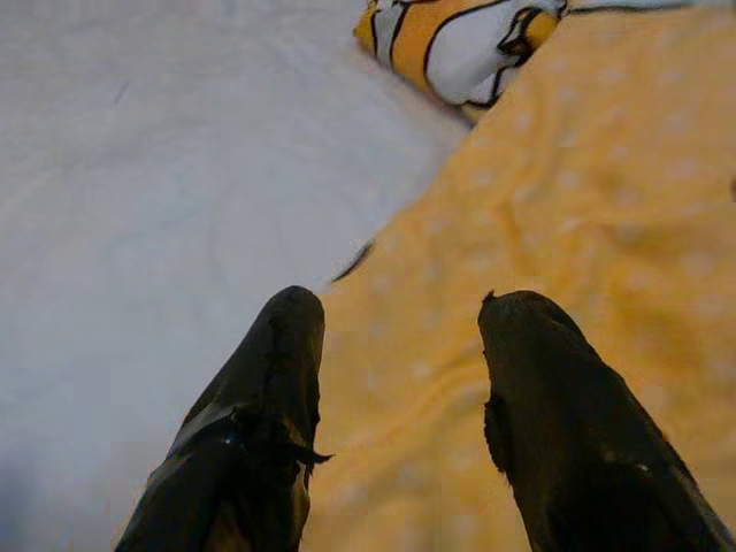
What's the 3D distance the spot at pixel (175, 99) to the spot at pixel (418, 115), in millimetres? Reply in plain English.
The distance is about 256 millimeters.
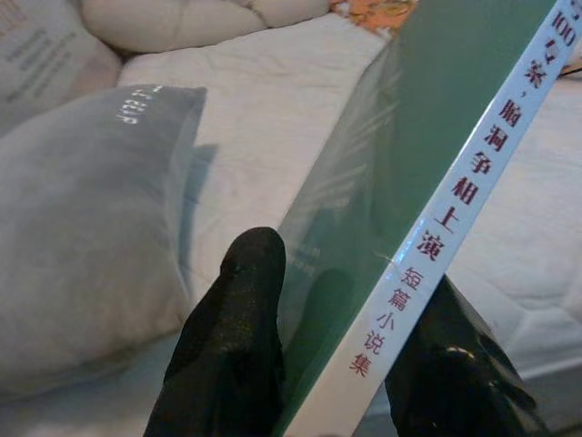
What's the 3D distance the spot at pixel (253, 76) to the spot at pixel (496, 131), in millimetres? Reply in plain English.
The distance is about 886 millimeters.
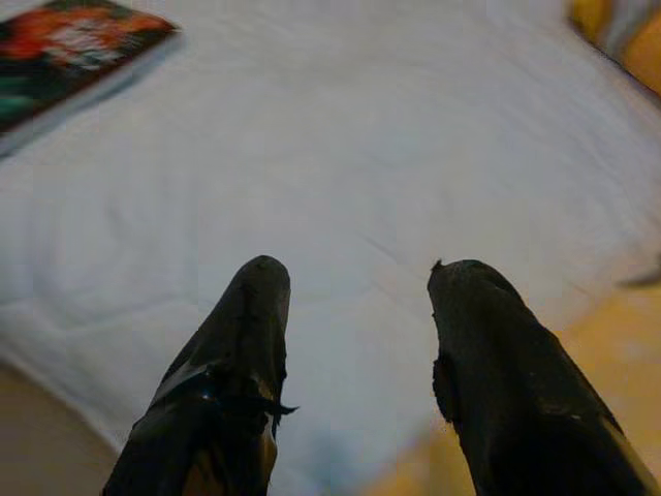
What's the 3D distance the spot at pixel (356, 280) to the spot at pixel (193, 142), in millimetres? Reply in plain English.
The distance is about 164 millimeters.
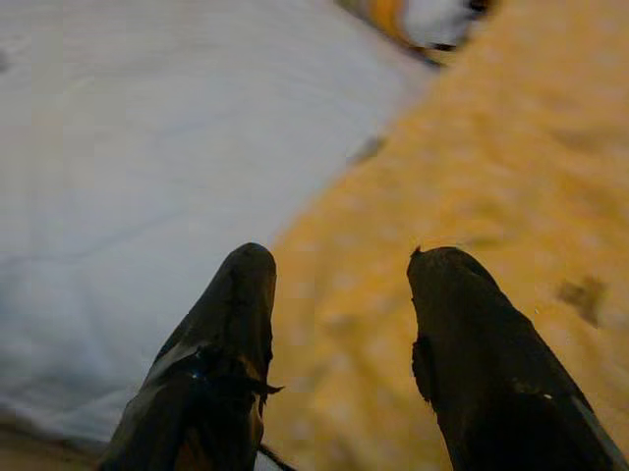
What's the 3D distance the spot at pixel (379, 31) to the spot at pixel (117, 377), in millimetres? Reply in plain English.
The distance is about 435 millimeters.
